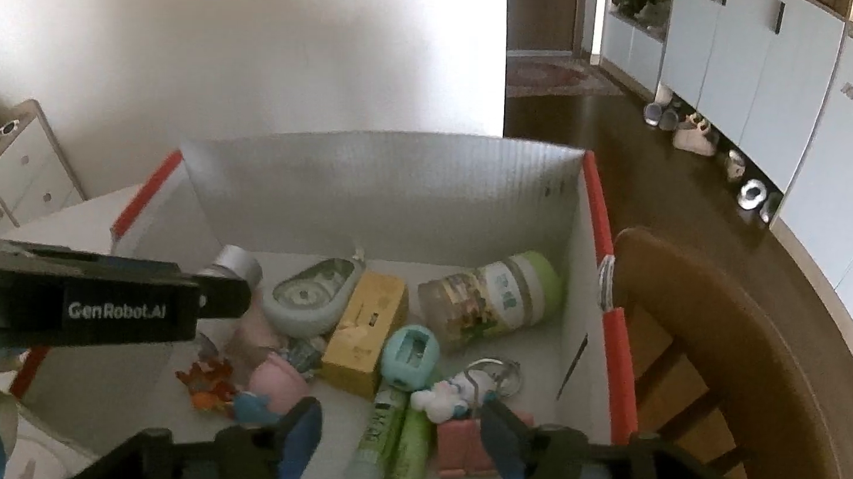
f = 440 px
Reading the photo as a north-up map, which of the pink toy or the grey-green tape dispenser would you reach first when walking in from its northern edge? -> the grey-green tape dispenser
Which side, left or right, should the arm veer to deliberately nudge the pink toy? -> left
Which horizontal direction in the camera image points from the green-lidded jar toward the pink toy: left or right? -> left
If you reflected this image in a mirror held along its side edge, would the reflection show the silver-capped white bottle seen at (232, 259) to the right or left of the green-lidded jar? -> right
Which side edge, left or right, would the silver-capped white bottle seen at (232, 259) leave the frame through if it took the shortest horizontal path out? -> left
